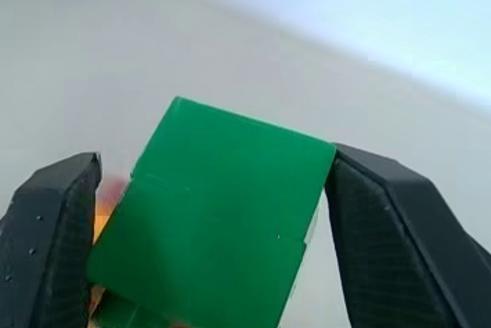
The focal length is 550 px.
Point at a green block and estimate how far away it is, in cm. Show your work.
Location: (198, 252)
Edge pixels: (113, 212), (294, 278)
Span in pixels = √((294 - 113)² + (278 - 212)²) = 193 px
Physical span ≈ 3.2 cm
Distance from the camera = focal length × physical span / span in pixels = 550 × 3.2 / 193 = 9.1 cm
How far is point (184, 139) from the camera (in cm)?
10.1
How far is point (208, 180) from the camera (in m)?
0.095
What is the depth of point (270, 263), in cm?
8.7
